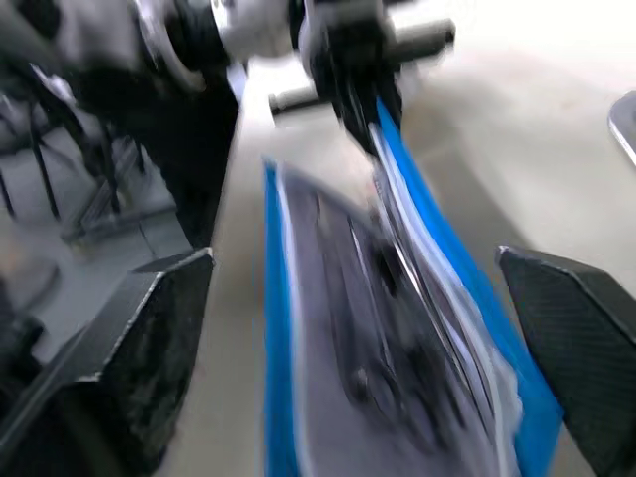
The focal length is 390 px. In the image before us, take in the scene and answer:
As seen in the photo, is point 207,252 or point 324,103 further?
point 324,103

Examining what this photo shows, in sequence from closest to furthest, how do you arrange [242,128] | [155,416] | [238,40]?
1. [155,416]
2. [238,40]
3. [242,128]

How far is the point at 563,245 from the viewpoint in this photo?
0.184 metres

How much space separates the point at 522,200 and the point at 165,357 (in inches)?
8.10

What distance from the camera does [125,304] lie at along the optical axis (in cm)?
6.4

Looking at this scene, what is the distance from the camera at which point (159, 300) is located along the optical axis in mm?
67

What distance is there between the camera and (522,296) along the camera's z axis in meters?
0.085

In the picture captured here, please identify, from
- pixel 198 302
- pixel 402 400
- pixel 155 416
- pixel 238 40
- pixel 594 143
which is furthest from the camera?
pixel 238 40

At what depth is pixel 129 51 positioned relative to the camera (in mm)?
290

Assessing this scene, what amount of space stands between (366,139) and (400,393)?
13.4 cm

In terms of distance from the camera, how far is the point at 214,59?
31.2 cm

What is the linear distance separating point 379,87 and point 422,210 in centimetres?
11.7

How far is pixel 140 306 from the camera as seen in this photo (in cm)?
6.3

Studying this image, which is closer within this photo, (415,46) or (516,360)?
(516,360)

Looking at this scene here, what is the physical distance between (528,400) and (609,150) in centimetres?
20.7

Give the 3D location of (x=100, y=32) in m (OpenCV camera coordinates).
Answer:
(-0.157, -0.147, 0.279)

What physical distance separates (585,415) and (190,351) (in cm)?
7.3

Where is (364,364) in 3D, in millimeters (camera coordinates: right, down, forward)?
(15, 43, 132)

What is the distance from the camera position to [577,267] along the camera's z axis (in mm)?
75

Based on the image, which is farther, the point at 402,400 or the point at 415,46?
the point at 415,46

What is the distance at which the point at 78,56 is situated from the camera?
0.910 ft

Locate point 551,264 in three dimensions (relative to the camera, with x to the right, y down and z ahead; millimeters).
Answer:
(47, 6, 79)

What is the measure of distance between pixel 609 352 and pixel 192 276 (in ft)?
0.250
